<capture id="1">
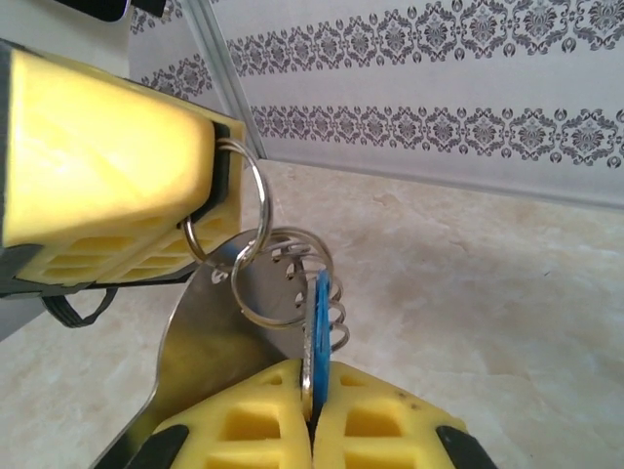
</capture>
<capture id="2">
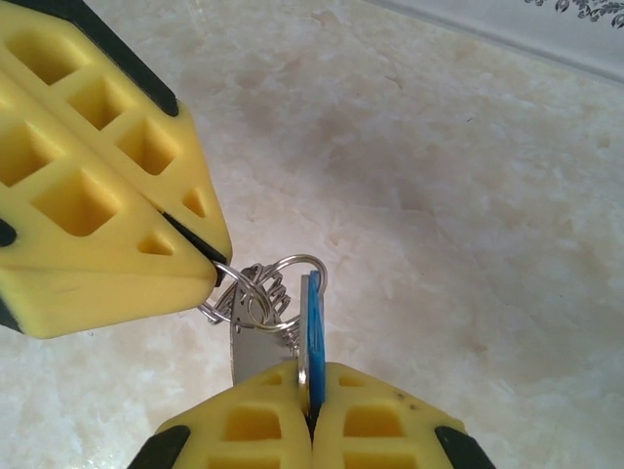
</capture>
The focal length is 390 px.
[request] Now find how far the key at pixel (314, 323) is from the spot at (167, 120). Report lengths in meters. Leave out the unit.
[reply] 0.055
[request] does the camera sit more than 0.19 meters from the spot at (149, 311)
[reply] no
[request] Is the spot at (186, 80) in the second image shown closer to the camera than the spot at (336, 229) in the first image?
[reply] yes
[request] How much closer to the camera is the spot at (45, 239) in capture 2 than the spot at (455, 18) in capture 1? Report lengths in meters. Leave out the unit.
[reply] 0.405
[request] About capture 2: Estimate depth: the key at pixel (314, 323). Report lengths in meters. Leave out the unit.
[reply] 0.078
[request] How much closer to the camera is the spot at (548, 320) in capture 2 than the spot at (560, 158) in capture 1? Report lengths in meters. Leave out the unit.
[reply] 0.165
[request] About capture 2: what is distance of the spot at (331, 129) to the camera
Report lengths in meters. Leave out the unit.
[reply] 0.427
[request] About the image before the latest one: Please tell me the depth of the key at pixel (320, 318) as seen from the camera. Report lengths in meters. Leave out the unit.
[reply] 0.082
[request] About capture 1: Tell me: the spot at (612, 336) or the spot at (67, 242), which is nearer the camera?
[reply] spot at (67, 242)
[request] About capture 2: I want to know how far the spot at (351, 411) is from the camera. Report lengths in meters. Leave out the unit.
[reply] 0.070
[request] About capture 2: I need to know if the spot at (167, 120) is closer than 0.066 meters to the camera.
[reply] no
